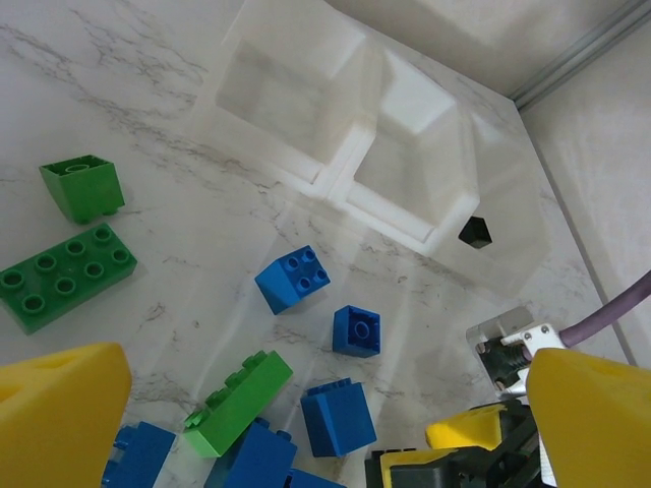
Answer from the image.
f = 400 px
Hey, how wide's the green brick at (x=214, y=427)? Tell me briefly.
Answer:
2.5 cm, roughly.
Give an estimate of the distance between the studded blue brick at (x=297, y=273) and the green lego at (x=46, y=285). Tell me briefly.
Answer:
Around 14.3 cm, point to point.
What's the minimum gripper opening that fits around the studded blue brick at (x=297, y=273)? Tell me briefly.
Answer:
Somewhere near 3.1 cm.
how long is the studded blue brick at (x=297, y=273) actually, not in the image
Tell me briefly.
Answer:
Around 4.7 cm, longest side.
